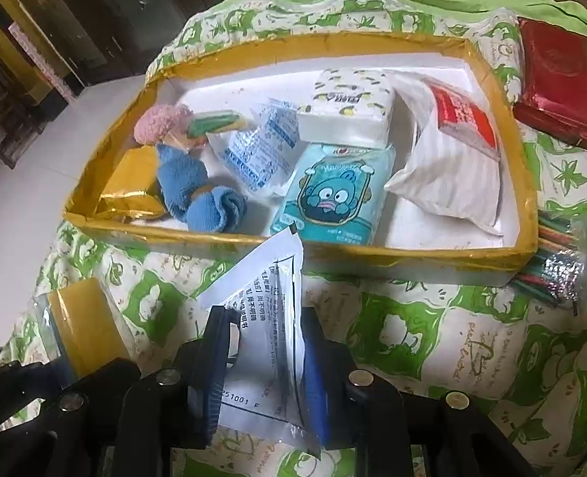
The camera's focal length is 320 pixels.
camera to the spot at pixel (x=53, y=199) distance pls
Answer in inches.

Roughly 50.6 in.

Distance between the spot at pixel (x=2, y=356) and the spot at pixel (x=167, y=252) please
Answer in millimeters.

Roughly 268 mm.

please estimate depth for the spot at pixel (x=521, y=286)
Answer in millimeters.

Roughly 135 mm.

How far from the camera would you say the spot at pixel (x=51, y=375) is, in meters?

Roughly 0.129 m.

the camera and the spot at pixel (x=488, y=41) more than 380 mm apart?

No.

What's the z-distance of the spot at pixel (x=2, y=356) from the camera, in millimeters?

Roughly 229 mm.

